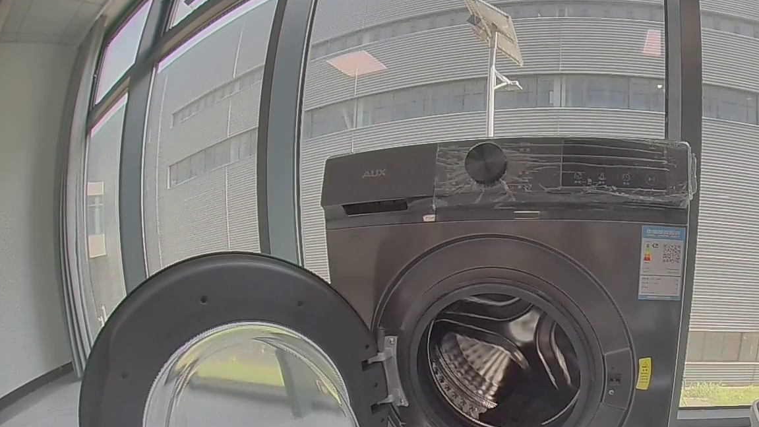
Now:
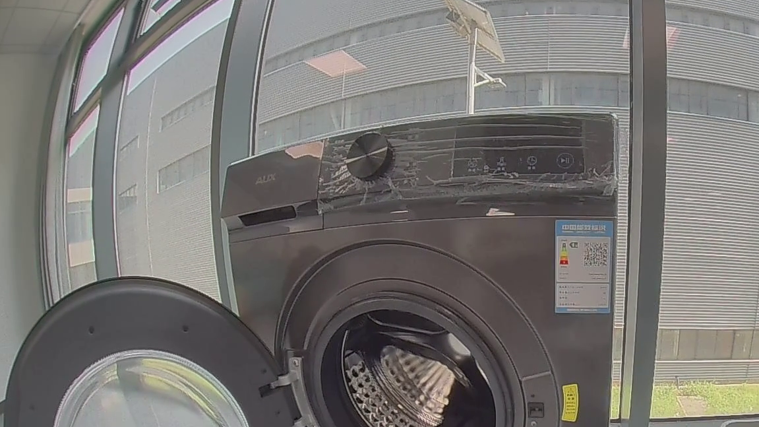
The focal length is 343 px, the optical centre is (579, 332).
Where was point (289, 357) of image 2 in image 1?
[383, 336]
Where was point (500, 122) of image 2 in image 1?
[599, 143]
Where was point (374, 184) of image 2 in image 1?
[490, 187]
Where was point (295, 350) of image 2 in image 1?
[388, 330]
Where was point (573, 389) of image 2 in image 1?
[647, 362]
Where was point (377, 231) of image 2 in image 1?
[488, 227]
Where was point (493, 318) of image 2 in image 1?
[585, 302]
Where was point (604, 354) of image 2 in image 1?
[673, 335]
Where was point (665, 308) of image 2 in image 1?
[694, 304]
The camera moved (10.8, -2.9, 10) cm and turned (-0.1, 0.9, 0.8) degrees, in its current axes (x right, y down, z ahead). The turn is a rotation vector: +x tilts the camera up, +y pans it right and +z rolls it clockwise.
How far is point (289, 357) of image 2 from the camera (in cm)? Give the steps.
In image 1: (383, 336)
Lens distortion: too large to triangulate
Depth by eye ≈ 43.6 cm
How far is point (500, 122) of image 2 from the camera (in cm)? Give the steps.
In image 1: (599, 143)
Lens distortion: too large to triangulate
Depth by eye ≈ 35.5 cm
